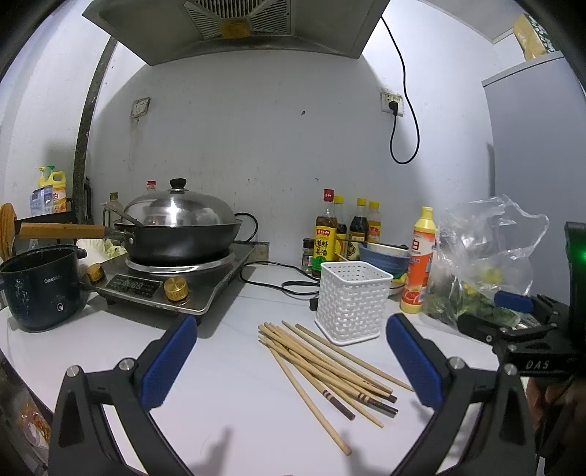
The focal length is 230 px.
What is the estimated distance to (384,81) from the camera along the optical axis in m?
0.638

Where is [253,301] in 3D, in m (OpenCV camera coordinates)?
(-0.081, 0.117, 0.492)

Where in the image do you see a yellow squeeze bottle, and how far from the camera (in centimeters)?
(419, 260), 42.3 centimeters

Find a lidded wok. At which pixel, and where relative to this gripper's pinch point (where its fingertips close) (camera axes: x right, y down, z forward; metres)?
[180, 227], offset (-0.198, -0.074, 0.238)

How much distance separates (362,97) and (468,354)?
84.7 cm

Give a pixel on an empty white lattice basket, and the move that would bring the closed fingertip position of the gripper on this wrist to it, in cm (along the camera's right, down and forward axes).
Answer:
(352,302), offset (9.4, 4.5, 19.5)

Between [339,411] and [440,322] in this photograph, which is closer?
[339,411]

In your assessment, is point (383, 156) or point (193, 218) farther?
point (383, 156)

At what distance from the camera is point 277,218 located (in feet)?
2.507

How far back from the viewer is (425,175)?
0.716m

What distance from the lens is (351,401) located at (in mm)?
220

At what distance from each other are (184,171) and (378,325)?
0.783 metres

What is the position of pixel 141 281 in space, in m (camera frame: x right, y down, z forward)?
(-0.279, 0.059, 0.353)

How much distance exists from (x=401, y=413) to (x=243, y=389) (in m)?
0.201

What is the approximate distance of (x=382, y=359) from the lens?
0.304m

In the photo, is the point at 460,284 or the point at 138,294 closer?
the point at 138,294

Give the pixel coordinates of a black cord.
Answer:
(293,283)

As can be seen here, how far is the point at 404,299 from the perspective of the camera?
46.1 centimetres

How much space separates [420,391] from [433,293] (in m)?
0.457

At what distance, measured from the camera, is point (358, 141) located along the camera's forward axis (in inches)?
27.58

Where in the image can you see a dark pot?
[40,286]

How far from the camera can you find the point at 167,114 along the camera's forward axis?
0.677 m
